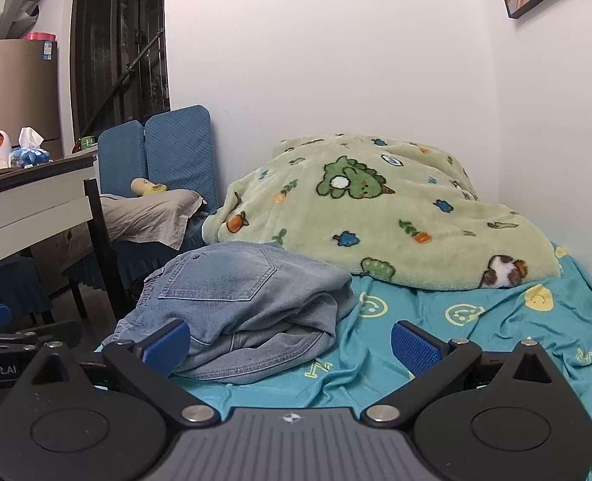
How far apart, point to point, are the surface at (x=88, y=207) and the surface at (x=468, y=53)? 1.503 m
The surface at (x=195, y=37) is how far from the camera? 1.215 m
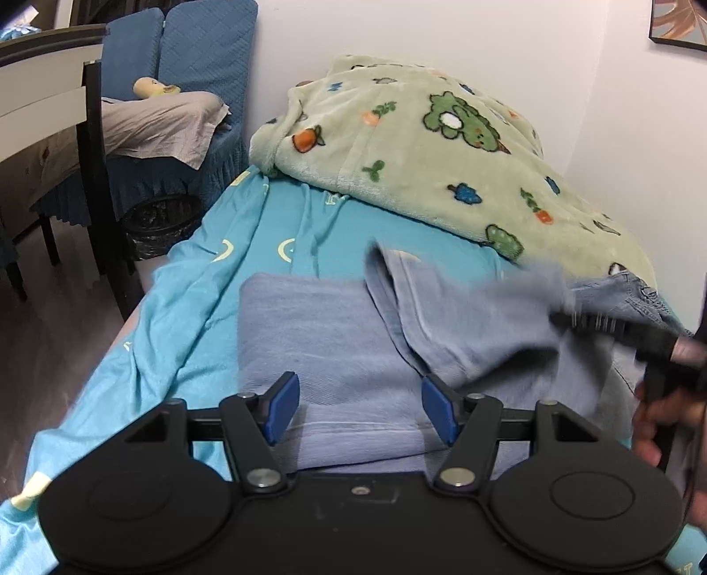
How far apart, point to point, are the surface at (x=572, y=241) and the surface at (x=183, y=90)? 1.192 m
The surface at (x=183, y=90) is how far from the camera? 0.813 m
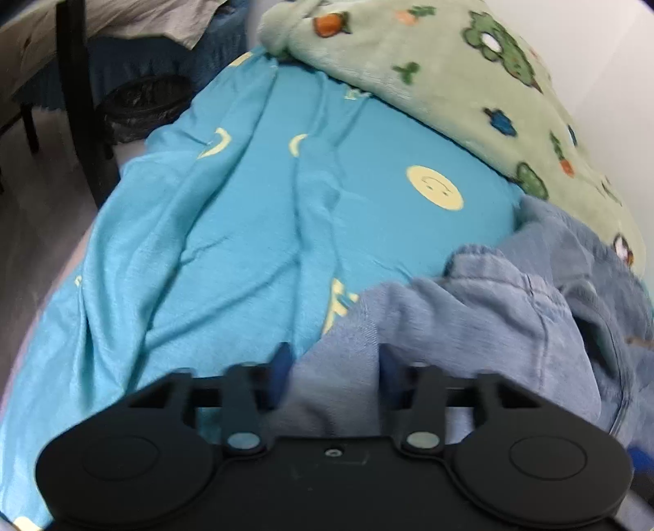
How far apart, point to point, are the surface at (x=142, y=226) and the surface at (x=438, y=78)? 0.420 m
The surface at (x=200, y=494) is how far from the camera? 0.043 m
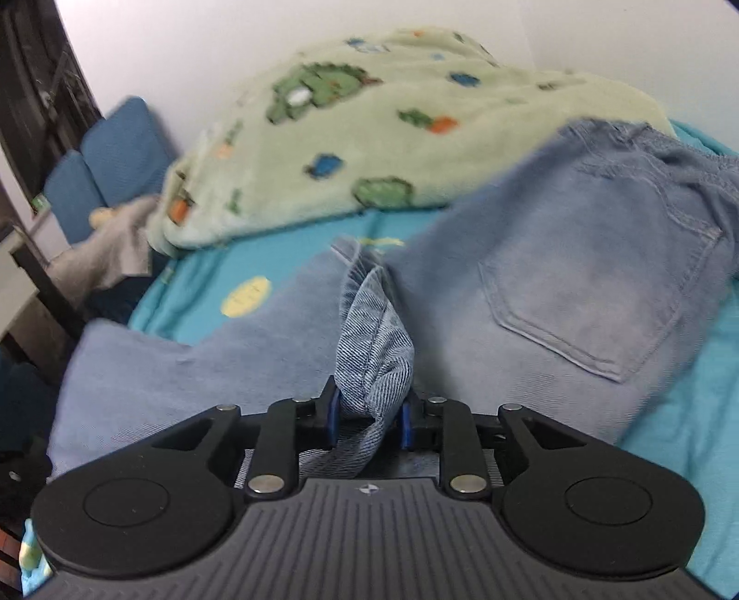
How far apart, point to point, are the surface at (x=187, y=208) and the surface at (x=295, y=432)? 0.593 m
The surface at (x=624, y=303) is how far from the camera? 0.148 m
